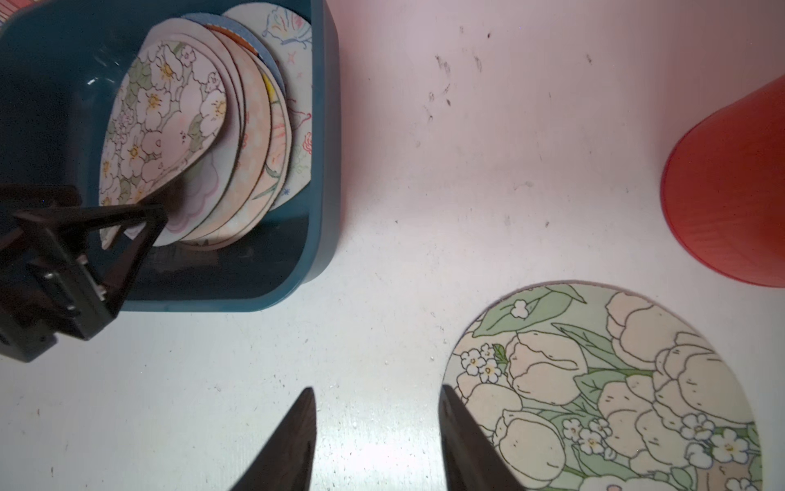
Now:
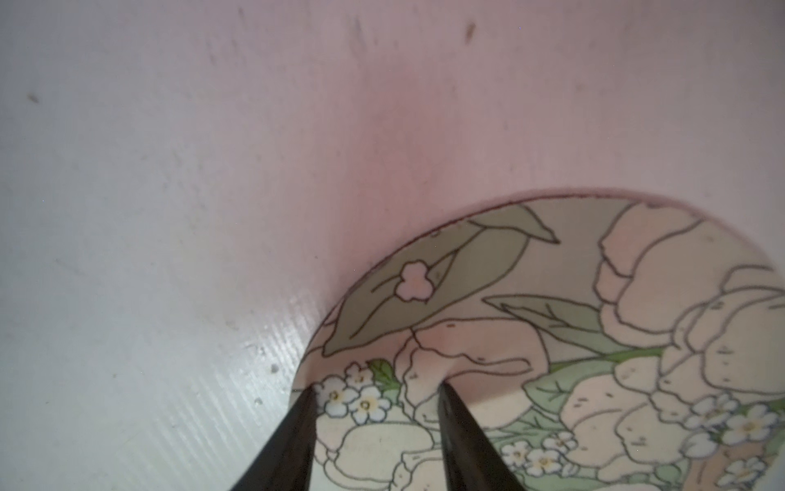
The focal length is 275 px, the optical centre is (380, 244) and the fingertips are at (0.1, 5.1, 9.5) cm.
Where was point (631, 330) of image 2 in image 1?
[630, 357]
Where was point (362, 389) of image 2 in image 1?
[487, 359]
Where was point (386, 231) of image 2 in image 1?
[510, 286]
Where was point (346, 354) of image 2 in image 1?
[483, 338]
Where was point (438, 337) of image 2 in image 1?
[529, 339]
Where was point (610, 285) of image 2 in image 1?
[614, 329]
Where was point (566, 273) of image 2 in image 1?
[591, 318]
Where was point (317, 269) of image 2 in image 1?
[478, 295]
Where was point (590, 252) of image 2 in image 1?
[602, 310]
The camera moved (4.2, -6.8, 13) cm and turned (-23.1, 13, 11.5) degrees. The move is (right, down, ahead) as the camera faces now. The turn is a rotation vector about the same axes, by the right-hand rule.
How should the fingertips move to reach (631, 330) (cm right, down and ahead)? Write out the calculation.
Match in image 1: (630, 357)
Lens distortion: small, but non-square pixels can throw off triangulation
Depth by eye ~ 8.6 cm
Right of the camera ~ 7.9 cm
Down from the camera ~ 2.5 cm
Offset = (right, down, depth) - fingertips = (7.9, 2.5, 8.6) - (0.1, 5.1, 9.5) = (7.8, -2.6, -0.9) cm
Between the fingers? no
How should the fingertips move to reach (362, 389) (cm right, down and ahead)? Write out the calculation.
Match in image 1: (487, 359)
Lens distortion: small
Without the rotation = (487, 359) rotated by (23.1, -13, -11.5) degrees = (423, 225)
Disparity in y = 225 - 389 = -164 px
Pixels from centre = 225 - 244 = -19 px
Depth = (focal length * move down - pixels from centre * move ahead) / disparity = (275 * (-6.8) - (-19) * 13) / (-164) = (-1870 - (-247)) / (-164) = -1623 / (-164) = 9.9 cm
Right of the camera ~ -0.6 cm
Down from the camera ~ 4.8 cm
Offset = (right, down, depth) - fingertips = (-0.6, 4.8, 9.9) - (0.1, 5.1, 9.5) = (-0.7, -0.3, 0.4) cm
Between the fingers? yes
